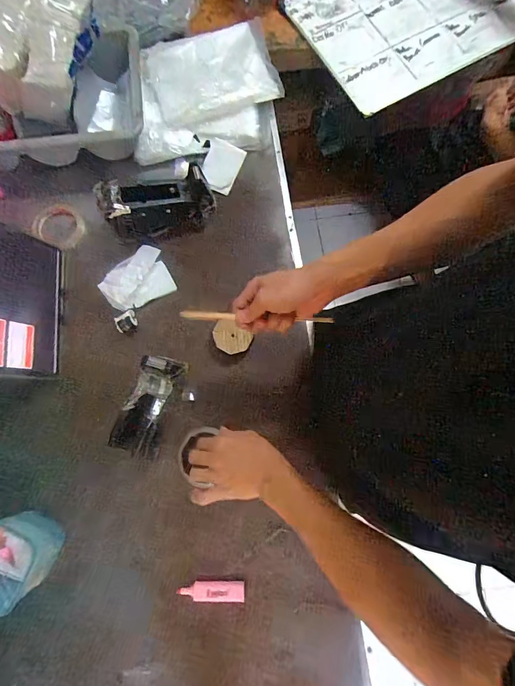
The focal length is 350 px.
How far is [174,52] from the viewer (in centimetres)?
71.8

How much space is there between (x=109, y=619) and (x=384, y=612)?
431 mm

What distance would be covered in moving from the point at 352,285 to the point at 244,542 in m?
0.434

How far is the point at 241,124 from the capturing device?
2.341 feet

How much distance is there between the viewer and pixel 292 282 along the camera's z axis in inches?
17.40

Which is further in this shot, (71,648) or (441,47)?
(441,47)

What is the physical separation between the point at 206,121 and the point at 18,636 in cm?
93.9

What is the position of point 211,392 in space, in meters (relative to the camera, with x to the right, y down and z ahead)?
(-0.081, 0.084, 0.621)

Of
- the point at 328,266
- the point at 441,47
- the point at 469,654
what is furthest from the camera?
the point at 441,47

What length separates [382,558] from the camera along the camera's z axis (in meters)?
0.379

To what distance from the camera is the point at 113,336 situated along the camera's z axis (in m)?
0.659

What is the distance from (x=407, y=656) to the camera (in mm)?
320

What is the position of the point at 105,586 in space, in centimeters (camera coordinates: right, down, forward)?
(-23.1, 36.6, 55.8)

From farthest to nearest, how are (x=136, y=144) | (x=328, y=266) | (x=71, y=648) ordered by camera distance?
(x=136, y=144) → (x=71, y=648) → (x=328, y=266)

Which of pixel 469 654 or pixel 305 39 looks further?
pixel 305 39

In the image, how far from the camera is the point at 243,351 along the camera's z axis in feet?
2.053

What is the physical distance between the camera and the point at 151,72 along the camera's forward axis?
0.712m

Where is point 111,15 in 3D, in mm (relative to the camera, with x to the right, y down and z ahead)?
(-309, -695, 694)

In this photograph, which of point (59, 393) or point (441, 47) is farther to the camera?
point (441, 47)

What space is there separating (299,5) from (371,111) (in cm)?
33.3

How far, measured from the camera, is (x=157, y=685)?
0.542 meters

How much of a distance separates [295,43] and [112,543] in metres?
1.121

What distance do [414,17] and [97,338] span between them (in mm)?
1030
